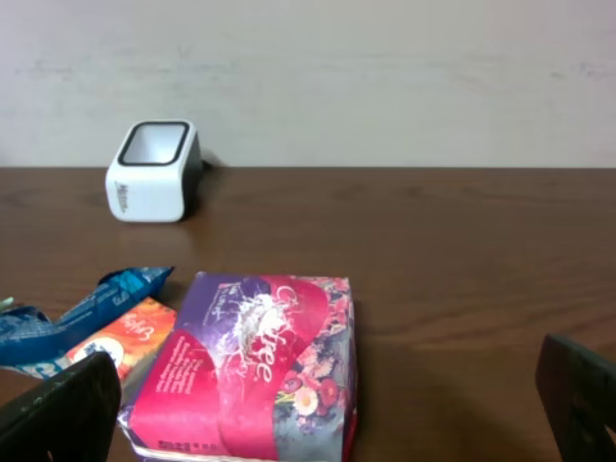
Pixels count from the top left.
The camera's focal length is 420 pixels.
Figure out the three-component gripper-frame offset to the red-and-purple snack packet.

left 3.8 centimetres / down 9.9 centimetres / forward 8.9 centimetres

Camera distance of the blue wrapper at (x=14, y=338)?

27.3 centimetres

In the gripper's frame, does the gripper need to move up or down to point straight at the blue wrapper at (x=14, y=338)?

down

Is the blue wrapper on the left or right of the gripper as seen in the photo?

left

